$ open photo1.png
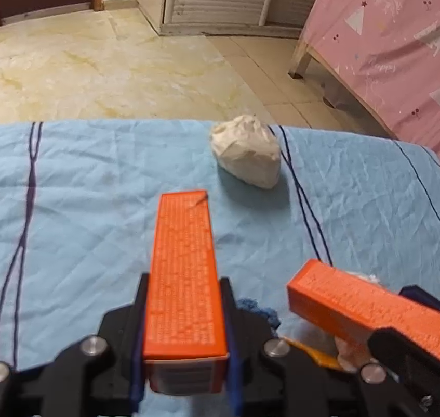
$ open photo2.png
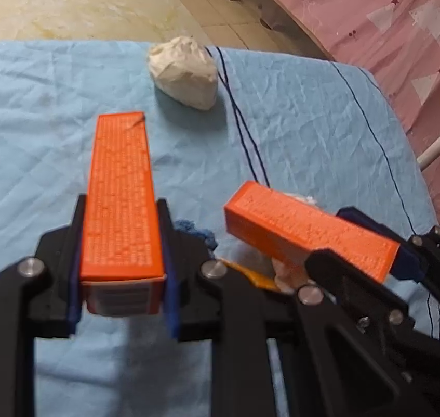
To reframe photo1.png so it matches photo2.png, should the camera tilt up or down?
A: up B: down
B
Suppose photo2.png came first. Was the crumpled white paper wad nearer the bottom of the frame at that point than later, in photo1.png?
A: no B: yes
A
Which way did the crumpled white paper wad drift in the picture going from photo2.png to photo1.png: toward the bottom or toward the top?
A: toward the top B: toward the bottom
B
